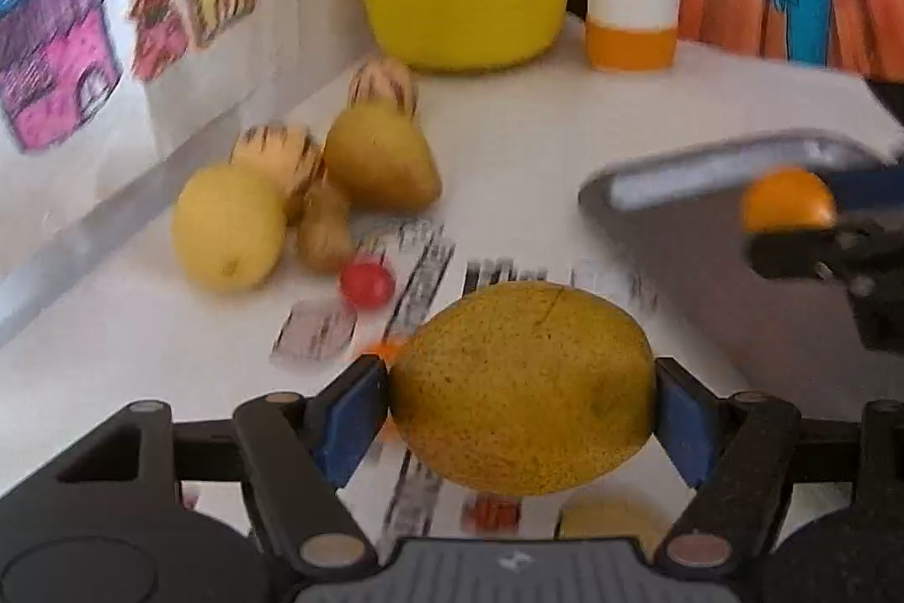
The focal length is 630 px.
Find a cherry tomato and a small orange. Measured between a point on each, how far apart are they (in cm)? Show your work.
Cherry tomato: at (364, 281), depth ≈ 25.4 cm
Small orange: at (794, 198), depth ≈ 19.7 cm
Offset in the image plane ≈ 16.1 cm
Depth offset = 25.4 - 19.7 = 5.7 cm
Straight-line distance = √(offset in the image plane² + depth offset²) = √(16.1² + 5.7²) = 17.1 cm
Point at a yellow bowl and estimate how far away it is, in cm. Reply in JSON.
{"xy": [443, 15], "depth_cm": 45.4}
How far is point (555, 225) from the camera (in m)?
0.321
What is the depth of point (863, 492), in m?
0.064
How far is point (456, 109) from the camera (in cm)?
44.9
